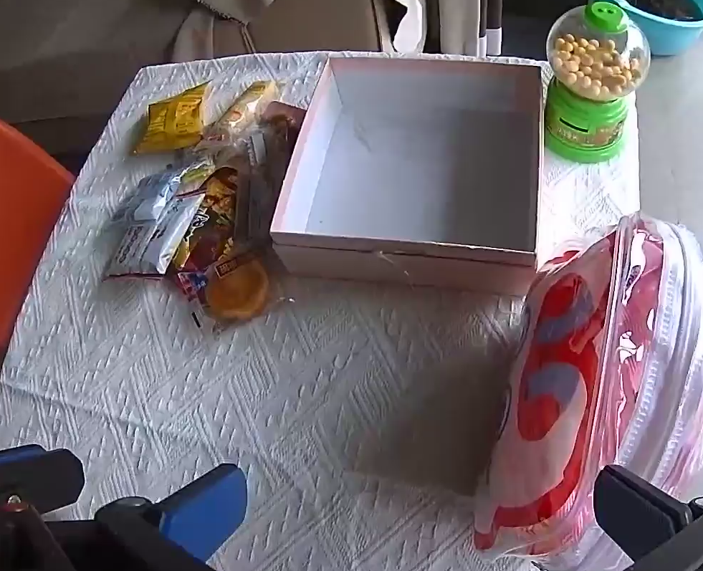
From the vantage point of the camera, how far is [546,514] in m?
0.206

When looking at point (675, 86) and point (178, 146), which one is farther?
point (675, 86)

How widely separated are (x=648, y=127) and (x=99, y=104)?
126.7 cm

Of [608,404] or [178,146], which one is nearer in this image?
[608,404]

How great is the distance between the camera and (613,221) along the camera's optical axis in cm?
42.5

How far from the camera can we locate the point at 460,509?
1.163 feet

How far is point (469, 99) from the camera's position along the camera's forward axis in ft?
1.602

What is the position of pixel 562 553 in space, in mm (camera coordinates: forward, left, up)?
(194, -89, -114)

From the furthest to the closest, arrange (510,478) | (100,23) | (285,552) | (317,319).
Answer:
(100,23) > (317,319) > (285,552) > (510,478)

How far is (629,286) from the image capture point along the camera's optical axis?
191mm

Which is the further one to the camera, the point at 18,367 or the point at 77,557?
the point at 18,367

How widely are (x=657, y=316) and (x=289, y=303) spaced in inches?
12.49

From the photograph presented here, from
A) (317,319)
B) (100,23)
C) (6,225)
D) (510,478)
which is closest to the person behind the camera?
(510,478)

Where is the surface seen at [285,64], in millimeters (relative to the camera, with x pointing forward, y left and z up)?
(580, 81, 255)

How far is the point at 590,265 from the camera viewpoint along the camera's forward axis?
225 millimetres

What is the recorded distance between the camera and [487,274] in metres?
0.393

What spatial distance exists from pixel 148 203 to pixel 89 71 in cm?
68.8

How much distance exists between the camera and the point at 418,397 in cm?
39.6

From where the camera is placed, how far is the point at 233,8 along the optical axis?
2.579ft

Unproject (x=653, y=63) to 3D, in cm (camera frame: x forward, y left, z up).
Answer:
(118.9, -78.7, 62.8)

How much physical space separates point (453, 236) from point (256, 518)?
28.1cm

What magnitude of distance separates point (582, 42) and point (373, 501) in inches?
15.56

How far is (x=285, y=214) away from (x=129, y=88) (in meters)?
0.383
